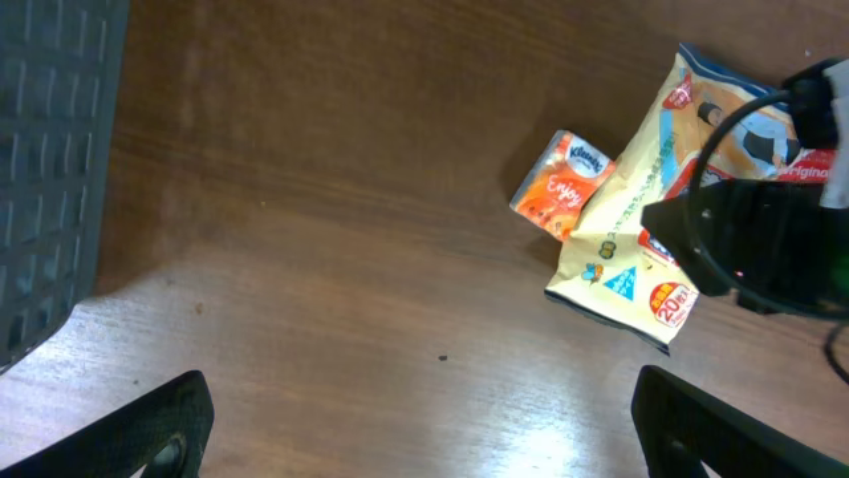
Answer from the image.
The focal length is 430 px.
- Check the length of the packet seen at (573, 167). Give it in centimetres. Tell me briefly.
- About 7.4 centimetres.
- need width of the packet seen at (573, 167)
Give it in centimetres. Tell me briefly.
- Probably around 5.0 centimetres.
